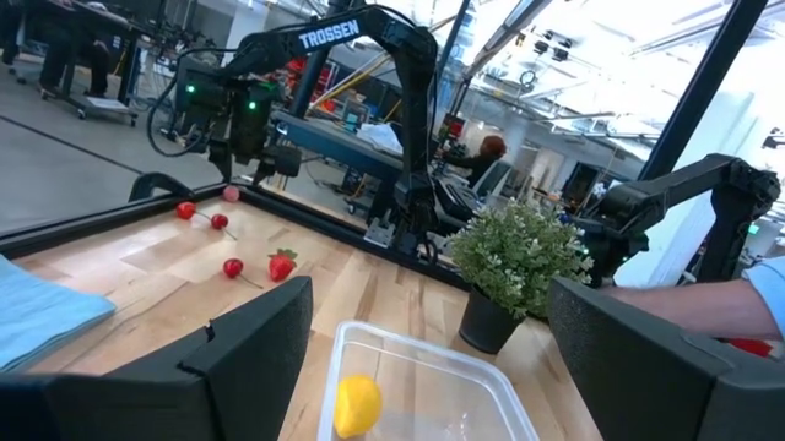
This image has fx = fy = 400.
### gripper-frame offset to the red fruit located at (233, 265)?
left 21.5 centimeters, down 16.2 centimeters and forward 35.2 centimeters

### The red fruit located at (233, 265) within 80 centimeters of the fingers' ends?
yes

